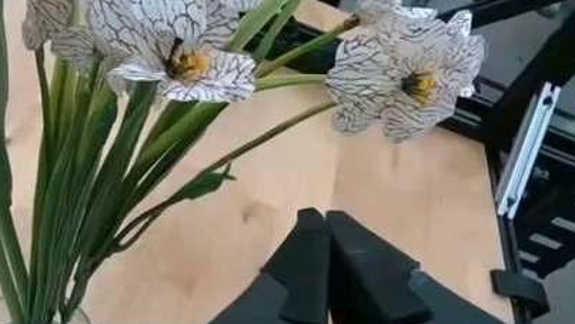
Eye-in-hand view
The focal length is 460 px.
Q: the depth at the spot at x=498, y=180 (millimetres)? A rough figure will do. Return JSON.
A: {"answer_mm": 548}
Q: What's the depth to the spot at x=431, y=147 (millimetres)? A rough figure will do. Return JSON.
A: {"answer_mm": 547}
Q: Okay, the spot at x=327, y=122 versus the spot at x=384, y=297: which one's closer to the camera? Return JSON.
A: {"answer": "spot at x=384, y=297"}
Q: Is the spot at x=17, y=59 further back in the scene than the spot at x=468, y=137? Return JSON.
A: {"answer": false}
